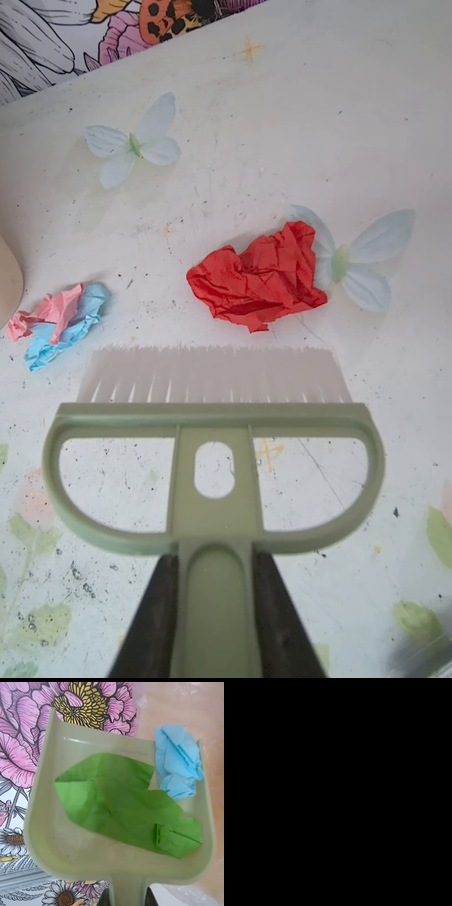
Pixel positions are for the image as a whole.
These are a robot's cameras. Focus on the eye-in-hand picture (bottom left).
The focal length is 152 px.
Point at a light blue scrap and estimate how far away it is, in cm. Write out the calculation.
Pixel: (175, 761)
Endpoints: (173, 725), (184, 798)
Span in pixels = √((184 - 173)² + (798 - 725)²) = 74 px
Physical span ≈ 5.9 cm
Depth = focal length × physical span / span in pixels = 152 × 5.9 / 74 = 12.1 cm
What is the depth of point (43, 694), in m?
0.230
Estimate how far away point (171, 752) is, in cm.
12.7
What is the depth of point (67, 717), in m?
0.261
